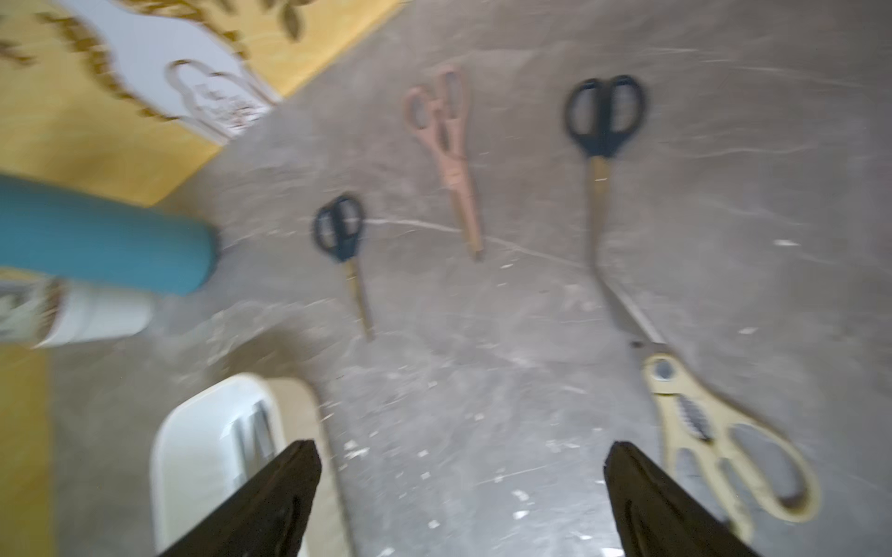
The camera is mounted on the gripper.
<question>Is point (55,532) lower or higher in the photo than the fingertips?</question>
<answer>In the photo, point (55,532) appears lower than the fingertips.</answer>
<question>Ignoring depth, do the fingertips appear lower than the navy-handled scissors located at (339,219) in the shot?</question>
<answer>Yes.</answer>
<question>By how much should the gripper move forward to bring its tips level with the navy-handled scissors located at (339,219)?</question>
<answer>Around 28.9 centimeters forward.</answer>
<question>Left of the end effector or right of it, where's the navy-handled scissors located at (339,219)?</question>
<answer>Left, that's it.</answer>
